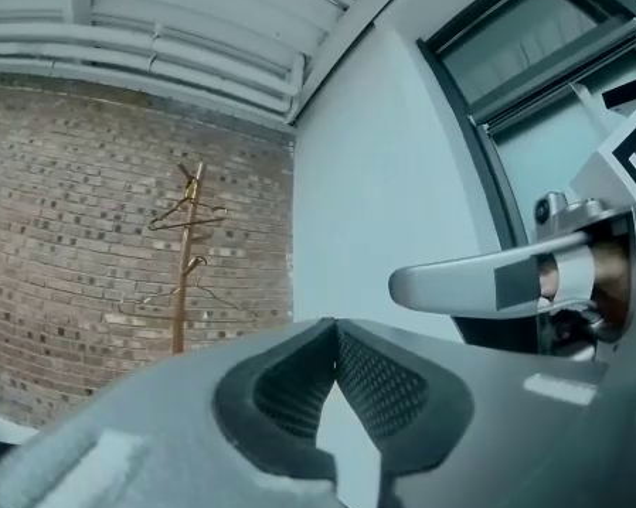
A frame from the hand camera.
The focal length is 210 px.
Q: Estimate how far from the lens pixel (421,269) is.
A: 10.7 cm.
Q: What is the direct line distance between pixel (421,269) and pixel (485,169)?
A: 79.3 cm.
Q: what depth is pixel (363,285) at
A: 82.7 cm.
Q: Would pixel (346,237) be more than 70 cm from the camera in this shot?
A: Yes.
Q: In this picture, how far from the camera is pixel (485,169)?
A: 59.9 cm.
